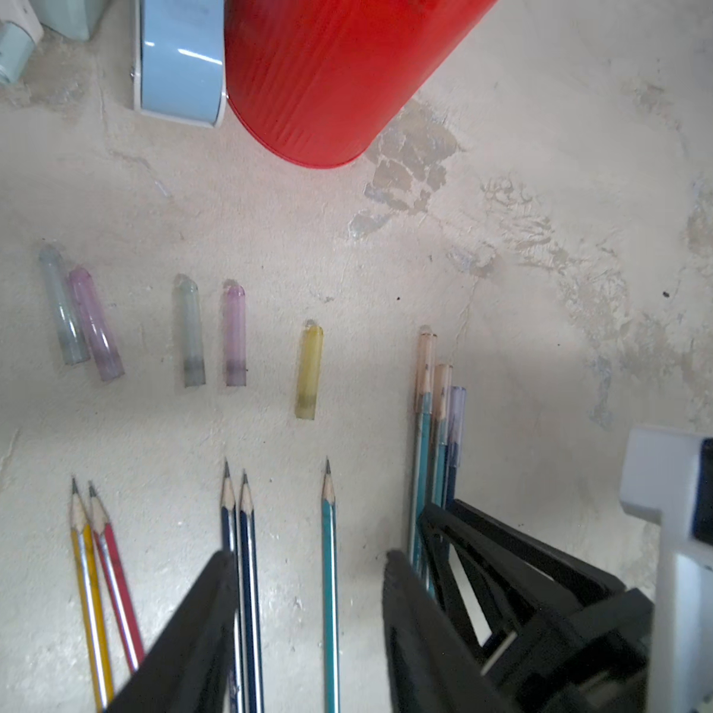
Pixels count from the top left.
fingertips to the bare teal pencil	13.0 cm
gripper tip distance to the yellow cover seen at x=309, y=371	13.0 cm
lateral and vertical gripper move to the light blue sharpener	left by 5.5 cm; up by 11.2 cm
the light blue sharpener offset from the jaw tips along pointing direction	13.6 cm
